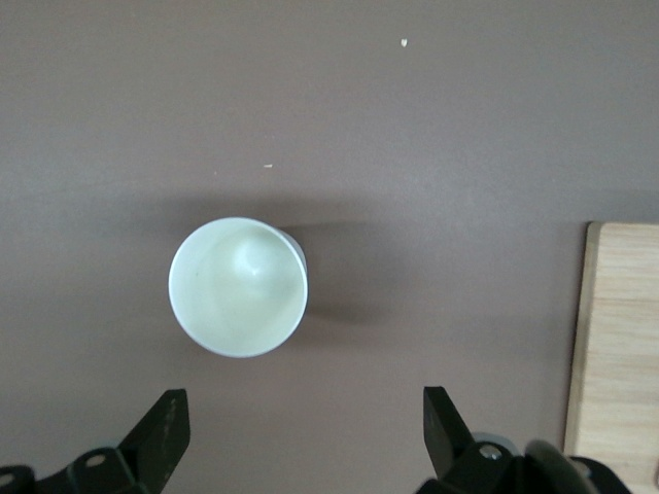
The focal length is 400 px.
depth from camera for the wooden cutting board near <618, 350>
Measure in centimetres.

Roughly 27.4cm from the viewpoint.

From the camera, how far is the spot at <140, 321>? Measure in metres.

It's about 0.305m away.

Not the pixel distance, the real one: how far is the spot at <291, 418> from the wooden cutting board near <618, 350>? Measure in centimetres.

Just about 24.0cm.

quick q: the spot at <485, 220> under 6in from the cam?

no

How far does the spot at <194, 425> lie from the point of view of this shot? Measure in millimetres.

The camera is 311mm from the spot at <194, 425>.

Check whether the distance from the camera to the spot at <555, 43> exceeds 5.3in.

yes

